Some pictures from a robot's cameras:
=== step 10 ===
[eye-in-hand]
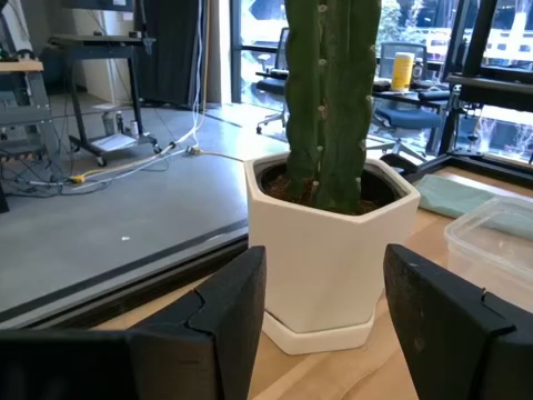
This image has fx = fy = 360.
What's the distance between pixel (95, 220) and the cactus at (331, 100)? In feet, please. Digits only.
6.7

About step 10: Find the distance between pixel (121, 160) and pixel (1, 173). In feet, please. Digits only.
2.5

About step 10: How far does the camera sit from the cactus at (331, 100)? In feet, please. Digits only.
0.8

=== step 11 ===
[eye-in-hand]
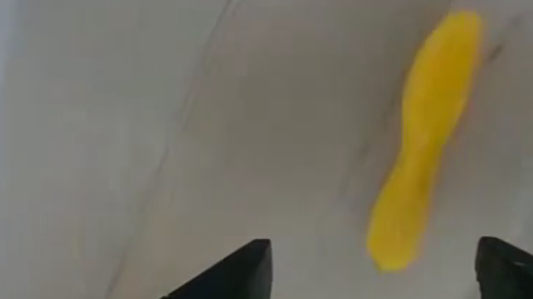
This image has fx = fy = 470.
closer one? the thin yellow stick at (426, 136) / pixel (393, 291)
thin yellow stick at (426, 136)

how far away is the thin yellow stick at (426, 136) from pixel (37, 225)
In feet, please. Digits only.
0.4

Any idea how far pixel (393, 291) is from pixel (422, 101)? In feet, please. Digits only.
0.2

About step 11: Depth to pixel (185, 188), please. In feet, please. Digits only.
0.5

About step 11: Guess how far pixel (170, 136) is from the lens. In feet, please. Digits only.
0.5

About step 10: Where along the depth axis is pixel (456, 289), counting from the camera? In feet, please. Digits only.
0.2

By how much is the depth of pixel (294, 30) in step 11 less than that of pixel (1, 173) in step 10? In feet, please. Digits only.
7.8

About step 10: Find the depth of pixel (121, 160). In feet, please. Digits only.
9.4

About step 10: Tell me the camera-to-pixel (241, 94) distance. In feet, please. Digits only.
13.7

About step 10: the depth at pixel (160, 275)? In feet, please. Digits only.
1.2

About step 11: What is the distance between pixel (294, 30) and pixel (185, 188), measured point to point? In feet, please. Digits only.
0.2

